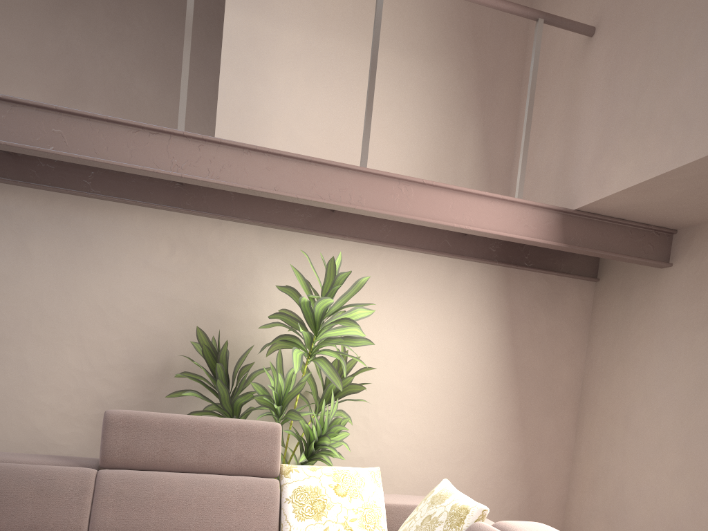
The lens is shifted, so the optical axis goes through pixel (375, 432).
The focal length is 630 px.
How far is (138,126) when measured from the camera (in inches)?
111

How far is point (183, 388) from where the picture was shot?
12.1ft

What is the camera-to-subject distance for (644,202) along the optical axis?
126 inches

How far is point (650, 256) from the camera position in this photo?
3621mm

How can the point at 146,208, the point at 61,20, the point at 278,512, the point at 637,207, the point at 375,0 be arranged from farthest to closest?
1. the point at 61,20
2. the point at 375,0
3. the point at 146,208
4. the point at 637,207
5. the point at 278,512

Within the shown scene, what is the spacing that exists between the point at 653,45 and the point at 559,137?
0.77m

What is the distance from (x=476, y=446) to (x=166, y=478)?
218cm

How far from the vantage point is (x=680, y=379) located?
11.5ft

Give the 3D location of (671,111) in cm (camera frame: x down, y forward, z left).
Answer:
(-141, 276, -130)

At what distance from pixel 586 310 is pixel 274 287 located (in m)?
2.15

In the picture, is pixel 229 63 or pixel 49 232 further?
pixel 229 63

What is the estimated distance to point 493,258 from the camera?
4.10 m

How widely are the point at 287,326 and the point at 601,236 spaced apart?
183 cm

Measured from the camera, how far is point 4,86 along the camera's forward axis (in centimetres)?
482

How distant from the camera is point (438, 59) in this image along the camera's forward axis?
398cm

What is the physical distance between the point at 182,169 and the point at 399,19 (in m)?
1.96

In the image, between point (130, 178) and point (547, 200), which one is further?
point (547, 200)

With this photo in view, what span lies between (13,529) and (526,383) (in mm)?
3136

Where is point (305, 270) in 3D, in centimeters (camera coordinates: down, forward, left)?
(-98, 380, 42)

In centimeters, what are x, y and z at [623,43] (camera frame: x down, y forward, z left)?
(-194, 313, -124)

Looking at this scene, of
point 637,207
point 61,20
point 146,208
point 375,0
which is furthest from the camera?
point 61,20

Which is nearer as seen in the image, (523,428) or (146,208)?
(146,208)

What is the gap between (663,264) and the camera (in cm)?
362
